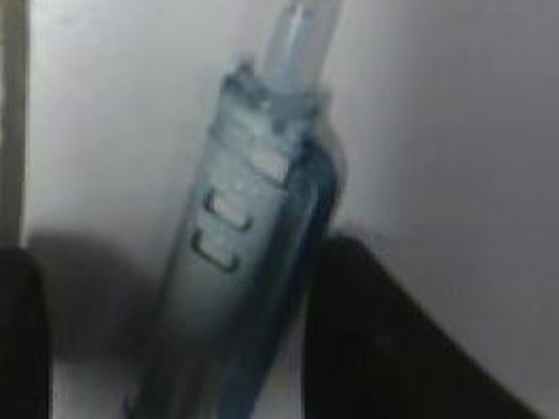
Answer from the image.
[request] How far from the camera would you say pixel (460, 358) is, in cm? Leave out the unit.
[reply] 9.5
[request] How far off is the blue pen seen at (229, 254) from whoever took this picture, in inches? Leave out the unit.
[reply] 4.3
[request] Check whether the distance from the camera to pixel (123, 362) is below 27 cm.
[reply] yes
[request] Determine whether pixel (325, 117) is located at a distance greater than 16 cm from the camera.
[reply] no
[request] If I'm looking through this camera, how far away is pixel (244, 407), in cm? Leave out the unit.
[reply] 11.8
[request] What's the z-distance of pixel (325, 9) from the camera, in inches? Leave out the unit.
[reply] 3.9
